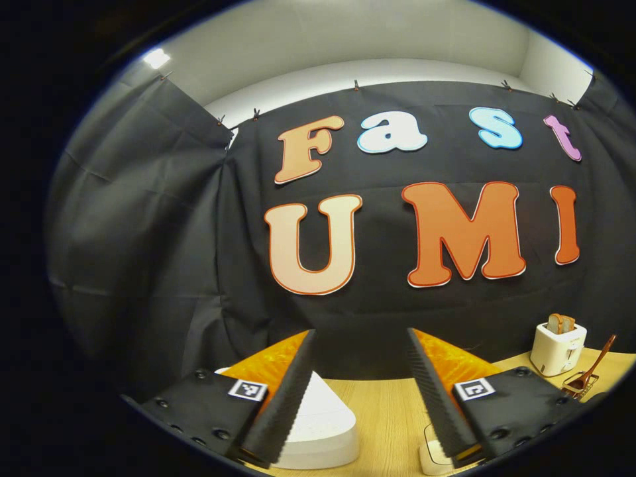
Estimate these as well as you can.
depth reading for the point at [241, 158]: 92 centimetres
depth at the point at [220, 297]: 73 centimetres
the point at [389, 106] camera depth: 65 centimetres
